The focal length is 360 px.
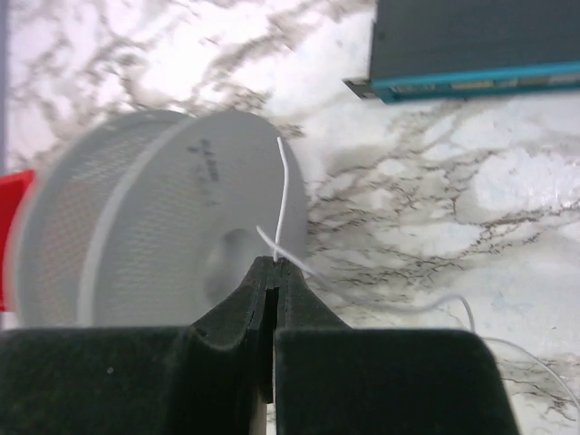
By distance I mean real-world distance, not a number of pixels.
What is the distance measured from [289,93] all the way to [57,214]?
21.8cm

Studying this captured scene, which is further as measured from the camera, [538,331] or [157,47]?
[157,47]

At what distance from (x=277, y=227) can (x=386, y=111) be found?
0.13 meters

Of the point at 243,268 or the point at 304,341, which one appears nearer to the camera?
the point at 304,341

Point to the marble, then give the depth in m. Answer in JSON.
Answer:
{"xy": [458, 305], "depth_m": 0.260}

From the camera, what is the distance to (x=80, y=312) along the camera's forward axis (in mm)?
144

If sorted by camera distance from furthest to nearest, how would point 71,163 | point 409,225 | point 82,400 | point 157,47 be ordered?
point 157,47 → point 409,225 → point 71,163 → point 82,400

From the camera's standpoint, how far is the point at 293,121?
0.33 meters

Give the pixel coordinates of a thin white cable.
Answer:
(285, 180)

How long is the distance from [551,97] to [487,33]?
2.56 inches

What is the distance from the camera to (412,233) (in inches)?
10.83

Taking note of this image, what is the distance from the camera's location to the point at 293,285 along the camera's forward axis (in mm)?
108

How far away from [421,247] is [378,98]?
125 millimetres

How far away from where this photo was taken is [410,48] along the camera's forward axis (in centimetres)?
23.4

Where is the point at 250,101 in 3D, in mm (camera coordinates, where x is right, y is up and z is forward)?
(-41, 115, 348)

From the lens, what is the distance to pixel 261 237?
0.819 feet

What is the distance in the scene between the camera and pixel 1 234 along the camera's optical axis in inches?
18.29

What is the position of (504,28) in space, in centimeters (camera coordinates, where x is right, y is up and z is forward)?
(12.6, 11.3, 20.9)

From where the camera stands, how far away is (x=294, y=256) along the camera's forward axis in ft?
0.98
